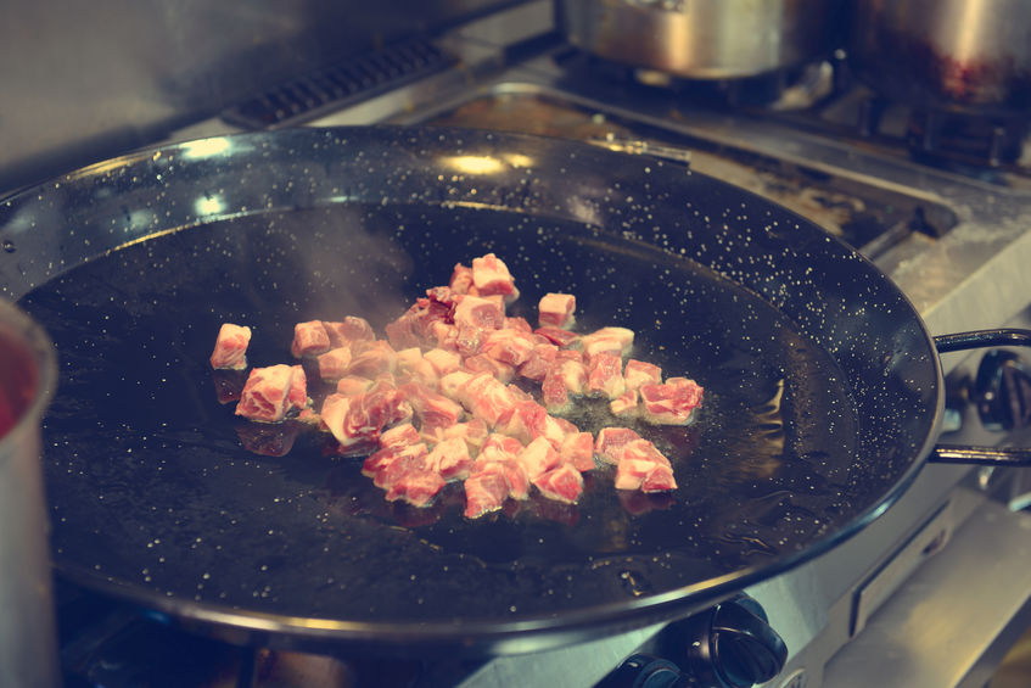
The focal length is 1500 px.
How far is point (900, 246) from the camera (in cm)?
91.3
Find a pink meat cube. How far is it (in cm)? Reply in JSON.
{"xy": [644, 469], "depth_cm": 70.1}
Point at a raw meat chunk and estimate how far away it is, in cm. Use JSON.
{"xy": [272, 393], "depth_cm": 73.6}
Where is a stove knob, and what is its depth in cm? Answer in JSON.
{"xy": [730, 645], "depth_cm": 67.6}
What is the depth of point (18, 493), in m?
0.514
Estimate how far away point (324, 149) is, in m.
0.938
